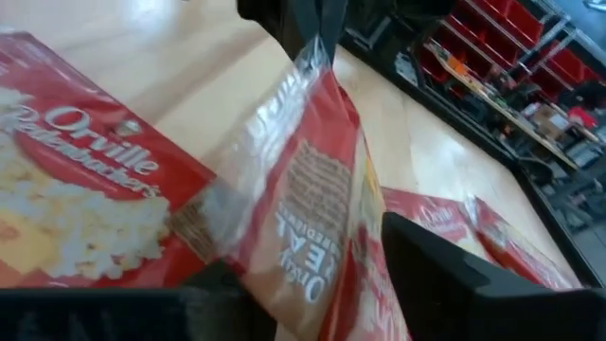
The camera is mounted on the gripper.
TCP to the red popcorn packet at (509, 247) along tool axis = 18.5 cm.
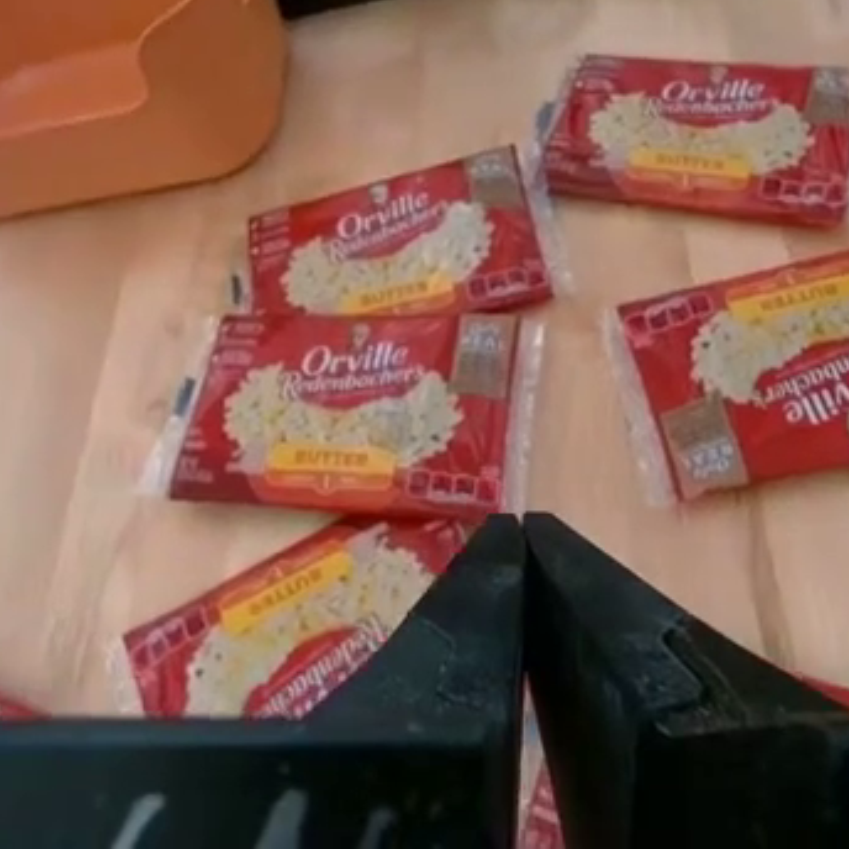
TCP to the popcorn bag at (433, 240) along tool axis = 33.6 cm.
